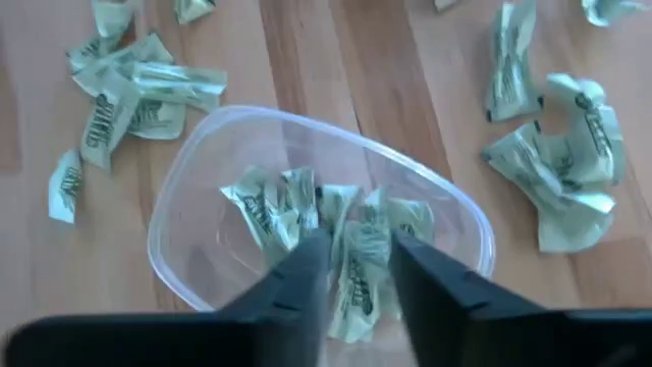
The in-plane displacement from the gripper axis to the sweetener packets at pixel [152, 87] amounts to 0.12 metres left and 0.04 metres up.
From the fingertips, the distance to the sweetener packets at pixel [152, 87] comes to 0.17 metres.
